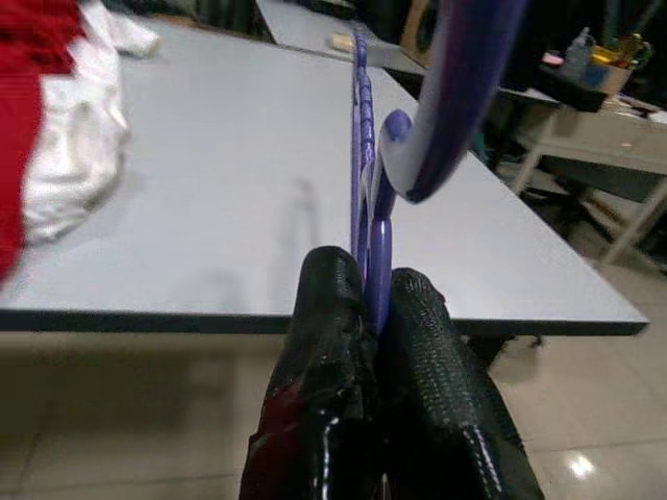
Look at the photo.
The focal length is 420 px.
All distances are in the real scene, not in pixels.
> how far is it pixel (64, 481) to pixel (413, 317)
Tell me briefly.
Estimated: 987 mm.
> how far is it pixel (241, 250) to pixel (192, 274)
Tell me briefly.
Estimated: 39 mm.
> how far is it pixel (120, 468) to pixel (551, 131)
Tell me briefly.
Estimated: 1211 mm.
> Of pixel (241, 250) and pixel (148, 176), which sits deeper in the scene? Answer in a sentence.
It would be pixel (148, 176).
> Determine whether pixel (192, 274) is located at a distance greater than 500 mm from the camera.
No
> Would pixel (413, 317) be more than 150 mm from the camera in this shot?
No
> Check: pixel (64, 481) nearer than 1100 mm to camera?
Yes
> depth from camera for pixel (120, 468)
Answer in a sentence.
That's 822 mm.
